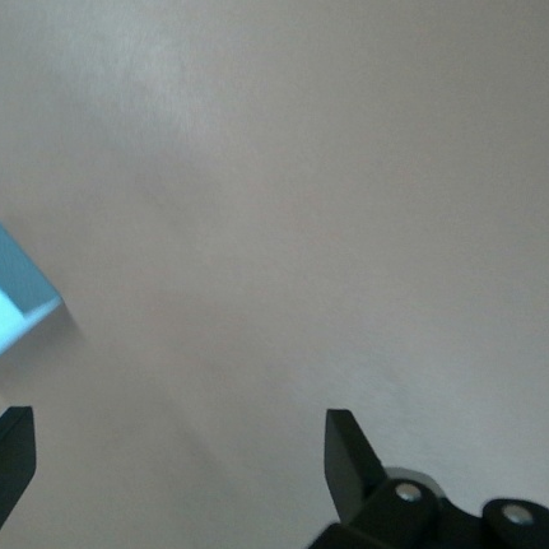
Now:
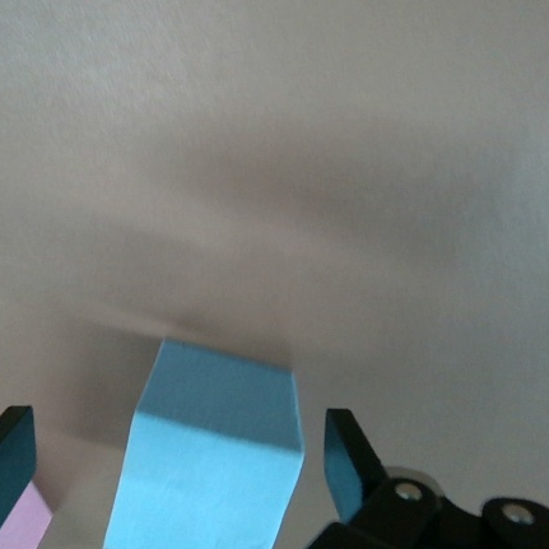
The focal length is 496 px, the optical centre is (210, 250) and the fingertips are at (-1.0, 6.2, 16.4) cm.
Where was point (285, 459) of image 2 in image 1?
[15, 311]
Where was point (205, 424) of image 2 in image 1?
out of view
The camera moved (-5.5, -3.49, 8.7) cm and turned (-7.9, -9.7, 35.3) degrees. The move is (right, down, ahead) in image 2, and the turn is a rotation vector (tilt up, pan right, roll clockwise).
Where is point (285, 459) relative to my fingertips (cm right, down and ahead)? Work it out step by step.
In image 1: (15, 311)
Lens distortion: small
Corrected for the turn = (15, 311) rotated by (7.9, 9.7, -35.3) degrees = (151, 316)
Shift in y = 316 - 459 = -143 px
Pixels from centre = 316 - 250 = 66 px
Depth = (focal length * move down - pixels from centre * move ahead) / shift = (496 * (-3.49) - 66 * 8.7) / (-143) = (-1731.04 - 574.2) / (-143) = -2305.24 / (-143) = 16.1 cm
Right of the camera = (x - centre x) * depth / focal length = (285 - 210) * 16.1 / 496 = 2.4 cm
Down from the camera = (y - centre y) * depth / focal length = (459 - 250) * 16.1 / 496 = 6.8 cm
Offset = (right, down, depth) - fingertips = (2.4, 6.8, 16.1) - (-1.0, 6.2, 16.4) = (3.4, 0.6, -0.3) cm
Would closing now pinch that exact spot? maybe
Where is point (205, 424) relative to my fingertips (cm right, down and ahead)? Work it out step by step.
In image 1: out of view, so can't triangulate
Depth by eye: about 16.7 cm
Right of the camera = (x - centre x) * depth / focal length = (205 - 210) * 16.7 / 496 = -0.2 cm
Down from the camera = (y - centre y) * depth / focal length = (424 - 250) * 16.7 / 496 = 5.9 cm
Offset = (right, down, depth) - fingertips = (-0.2, 5.9, 16.7) - (-1.0, 6.2, 16.4) = (0.8, -0.3, 0.3) cm
Would closing now pinch that exact spot? yes
